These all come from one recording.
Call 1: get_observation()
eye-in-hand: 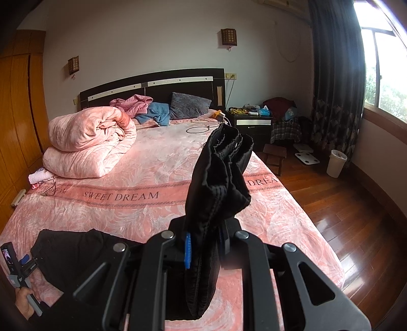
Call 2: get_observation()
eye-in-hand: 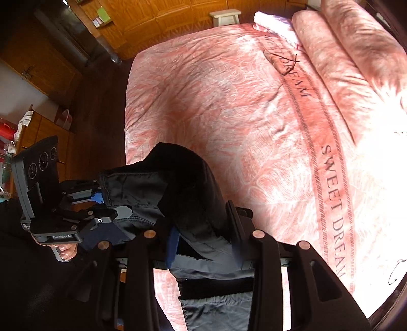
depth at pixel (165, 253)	0.07 m
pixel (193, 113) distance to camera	0.45 m
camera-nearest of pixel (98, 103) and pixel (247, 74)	pixel (247, 74)
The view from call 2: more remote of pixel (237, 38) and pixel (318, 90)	pixel (237, 38)
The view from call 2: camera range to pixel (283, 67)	0.43 m
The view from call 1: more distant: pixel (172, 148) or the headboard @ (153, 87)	the headboard @ (153, 87)
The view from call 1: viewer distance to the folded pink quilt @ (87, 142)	0.69 m
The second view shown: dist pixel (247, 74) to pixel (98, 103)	1.69 m
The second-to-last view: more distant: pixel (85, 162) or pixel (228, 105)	pixel (228, 105)
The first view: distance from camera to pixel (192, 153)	0.94 m
